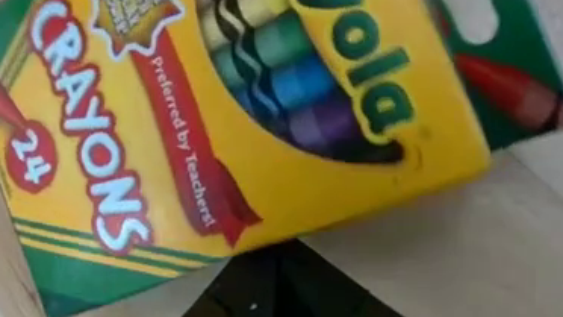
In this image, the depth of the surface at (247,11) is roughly 93mm.
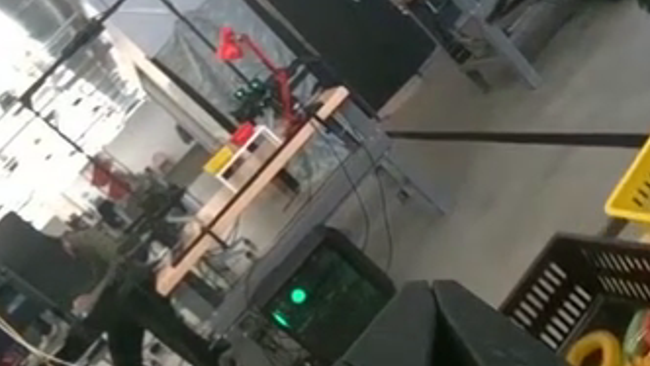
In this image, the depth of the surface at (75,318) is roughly 2934mm.
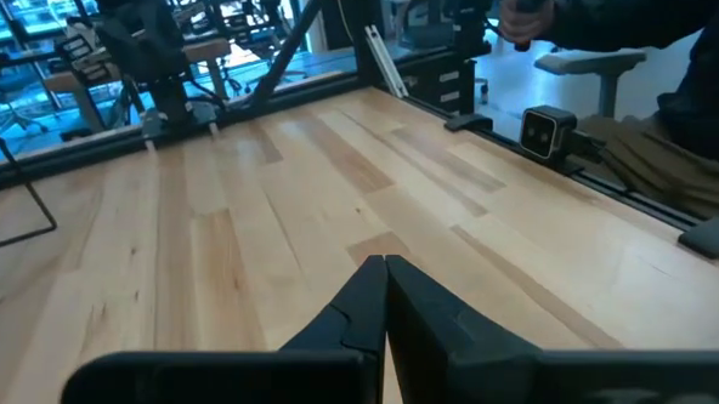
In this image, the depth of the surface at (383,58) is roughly 685mm.
